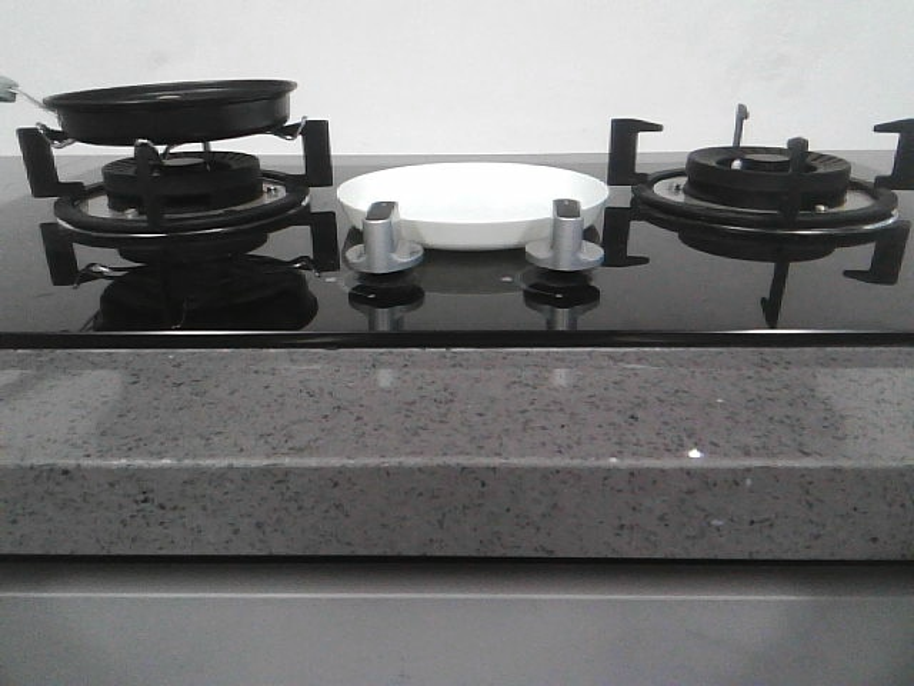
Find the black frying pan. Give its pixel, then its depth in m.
(200, 112), 0.432 m
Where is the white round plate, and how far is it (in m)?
(430, 195), 0.558 m
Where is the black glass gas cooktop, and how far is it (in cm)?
(384, 293), 36.0 cm
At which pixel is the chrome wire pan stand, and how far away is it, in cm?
(56, 136), 50.3 cm
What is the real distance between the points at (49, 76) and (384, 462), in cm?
75.7
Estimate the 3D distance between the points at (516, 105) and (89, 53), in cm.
46.5
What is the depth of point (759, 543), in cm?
24.3
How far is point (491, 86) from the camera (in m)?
0.760
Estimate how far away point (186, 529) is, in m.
0.245
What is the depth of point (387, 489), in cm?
23.7
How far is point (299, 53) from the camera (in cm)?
75.3
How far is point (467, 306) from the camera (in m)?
0.859
